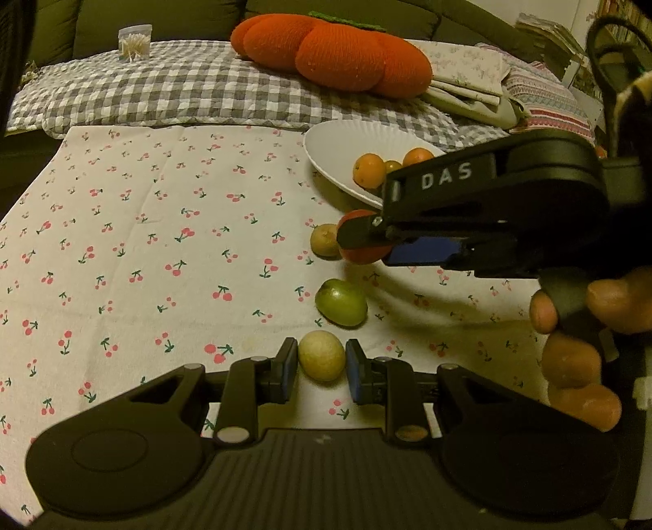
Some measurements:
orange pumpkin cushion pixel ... (334,57)
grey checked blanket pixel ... (163,90)
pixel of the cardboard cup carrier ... not in frame
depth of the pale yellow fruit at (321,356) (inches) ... 6
